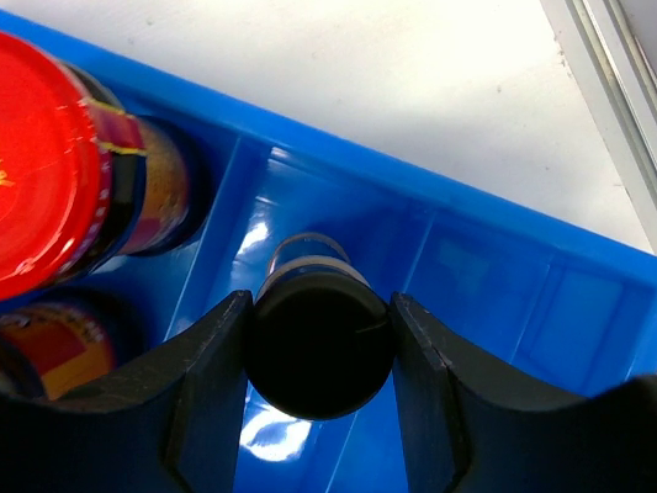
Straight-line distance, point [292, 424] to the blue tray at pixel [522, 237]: 0.154 m.
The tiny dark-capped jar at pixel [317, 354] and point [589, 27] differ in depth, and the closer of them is the tiny dark-capped jar at pixel [317, 354].
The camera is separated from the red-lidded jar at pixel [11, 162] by 0.110 m.
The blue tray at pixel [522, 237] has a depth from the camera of 0.174 m.
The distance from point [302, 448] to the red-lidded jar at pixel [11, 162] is 0.203 m.
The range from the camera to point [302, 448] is 0.257 m.
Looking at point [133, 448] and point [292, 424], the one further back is point [292, 424].
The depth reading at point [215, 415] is 0.103 m.
